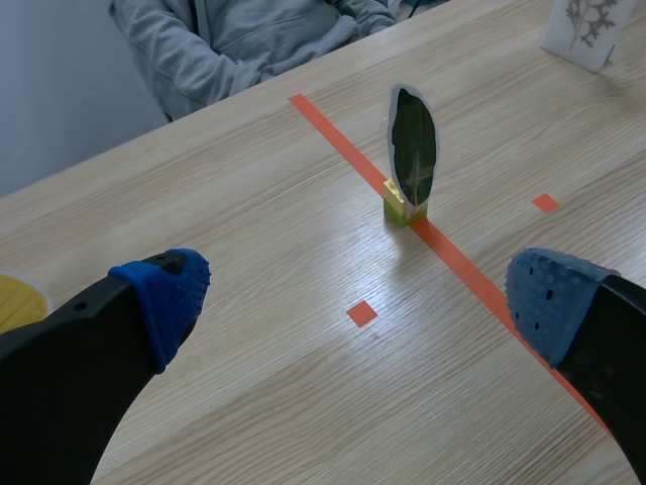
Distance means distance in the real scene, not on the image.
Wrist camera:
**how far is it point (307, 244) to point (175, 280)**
0.304 metres

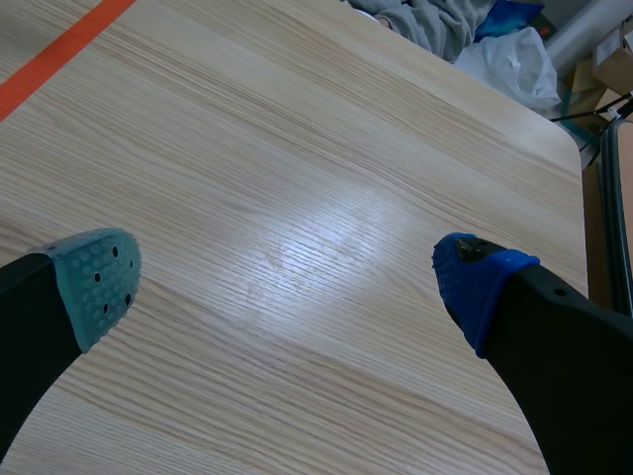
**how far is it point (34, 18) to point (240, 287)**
0.282 metres

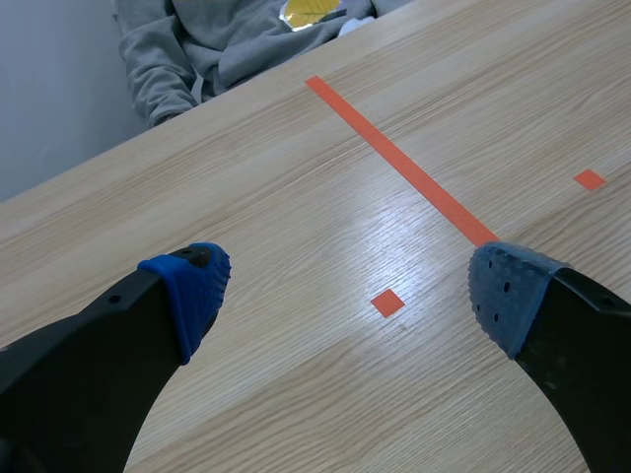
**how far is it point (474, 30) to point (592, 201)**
0.305 metres

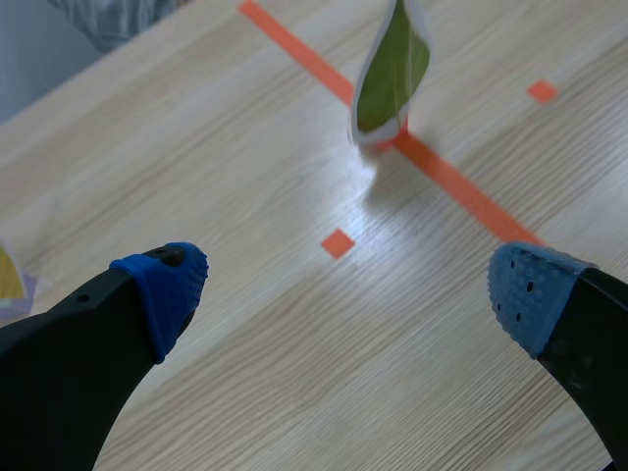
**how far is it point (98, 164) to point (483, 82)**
0.382 metres

